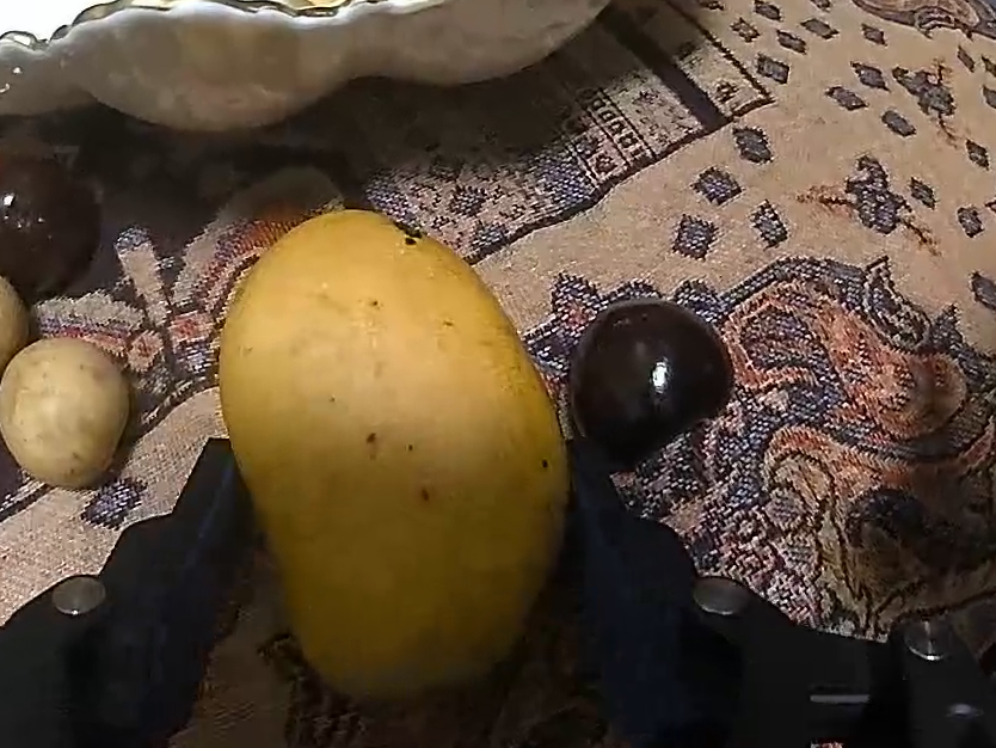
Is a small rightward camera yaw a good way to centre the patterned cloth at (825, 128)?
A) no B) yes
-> B) yes
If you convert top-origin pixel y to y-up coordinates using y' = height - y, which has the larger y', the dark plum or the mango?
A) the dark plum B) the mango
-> A) the dark plum
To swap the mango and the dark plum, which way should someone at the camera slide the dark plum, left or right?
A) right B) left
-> A) right
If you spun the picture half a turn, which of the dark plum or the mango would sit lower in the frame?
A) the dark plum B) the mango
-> A) the dark plum
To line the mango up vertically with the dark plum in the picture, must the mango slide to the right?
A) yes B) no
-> B) no
